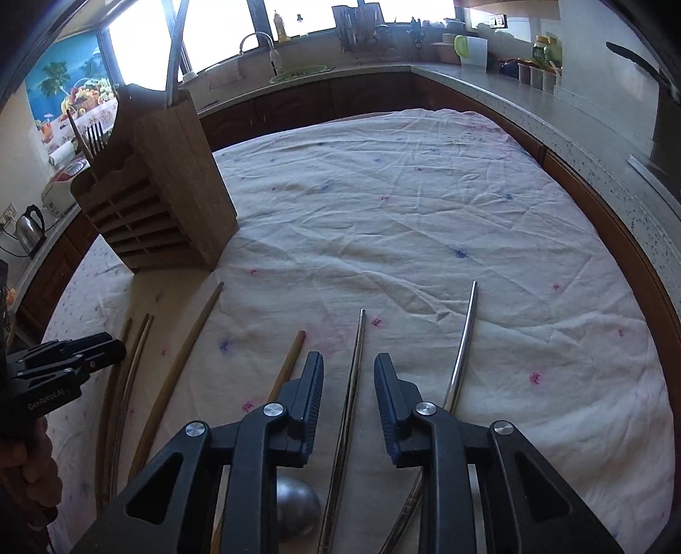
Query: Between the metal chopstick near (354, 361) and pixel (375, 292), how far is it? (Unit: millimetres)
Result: Somewhere around 46 millimetres.
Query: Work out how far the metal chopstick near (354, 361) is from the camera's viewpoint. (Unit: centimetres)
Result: It's 13.2 centimetres away.
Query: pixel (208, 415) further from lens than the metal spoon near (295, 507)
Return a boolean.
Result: True
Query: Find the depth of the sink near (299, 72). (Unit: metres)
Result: I'd estimate 0.969 metres.
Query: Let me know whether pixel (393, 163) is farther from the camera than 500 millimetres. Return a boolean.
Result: False
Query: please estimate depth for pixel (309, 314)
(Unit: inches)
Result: Pixel (309, 314) sits about 6.2 inches away.
